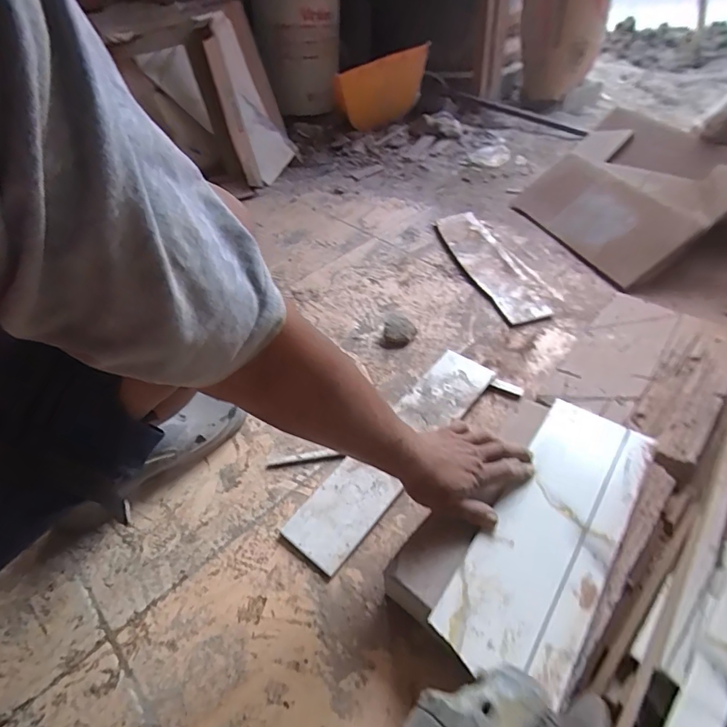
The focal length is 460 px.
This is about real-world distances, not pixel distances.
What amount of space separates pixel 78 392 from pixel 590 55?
1738mm

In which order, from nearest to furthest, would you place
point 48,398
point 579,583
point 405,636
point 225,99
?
point 48,398 < point 579,583 < point 405,636 < point 225,99

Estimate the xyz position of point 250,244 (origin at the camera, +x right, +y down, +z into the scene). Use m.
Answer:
(-0.071, -0.075, 0.291)

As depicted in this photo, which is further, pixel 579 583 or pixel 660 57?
pixel 660 57

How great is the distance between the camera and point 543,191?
110.9 cm

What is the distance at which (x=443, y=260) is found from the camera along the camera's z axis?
999mm

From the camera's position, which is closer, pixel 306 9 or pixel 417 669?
pixel 417 669

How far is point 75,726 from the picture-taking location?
473 millimetres

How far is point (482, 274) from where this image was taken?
37.17 inches

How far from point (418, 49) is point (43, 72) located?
4.546 ft

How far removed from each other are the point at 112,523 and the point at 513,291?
768 mm

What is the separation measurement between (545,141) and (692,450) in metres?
1.144

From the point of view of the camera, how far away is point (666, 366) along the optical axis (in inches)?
25.26

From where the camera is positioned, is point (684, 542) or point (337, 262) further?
point (337, 262)

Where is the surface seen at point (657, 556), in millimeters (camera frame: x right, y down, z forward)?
(329, 215, 508)

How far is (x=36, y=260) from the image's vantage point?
0.189 m

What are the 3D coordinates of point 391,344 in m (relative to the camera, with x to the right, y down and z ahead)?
(0.050, -0.034, 0.830)

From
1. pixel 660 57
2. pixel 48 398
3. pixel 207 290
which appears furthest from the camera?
pixel 660 57

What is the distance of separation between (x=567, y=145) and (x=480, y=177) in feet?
1.019

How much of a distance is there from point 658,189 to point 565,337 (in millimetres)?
420

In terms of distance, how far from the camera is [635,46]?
1.937 m

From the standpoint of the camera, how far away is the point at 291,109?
5.120 feet

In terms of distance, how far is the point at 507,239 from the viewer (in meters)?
1.030
